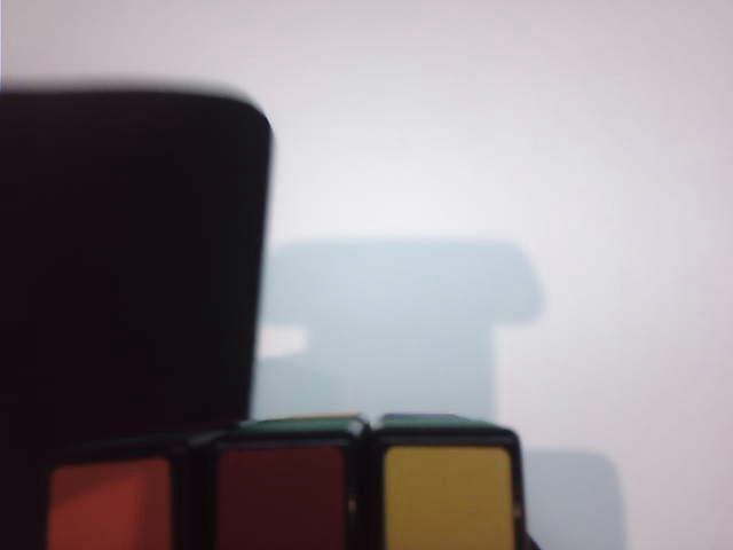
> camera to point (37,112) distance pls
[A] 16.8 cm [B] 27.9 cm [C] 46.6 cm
A
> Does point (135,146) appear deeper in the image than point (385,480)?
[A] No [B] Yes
B
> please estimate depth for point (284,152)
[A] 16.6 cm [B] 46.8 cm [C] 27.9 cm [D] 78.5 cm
A
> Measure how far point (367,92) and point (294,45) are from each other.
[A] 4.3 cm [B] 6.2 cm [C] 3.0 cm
C
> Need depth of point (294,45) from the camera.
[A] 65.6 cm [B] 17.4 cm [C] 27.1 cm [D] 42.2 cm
B
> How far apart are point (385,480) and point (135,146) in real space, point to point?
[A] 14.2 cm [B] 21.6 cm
A
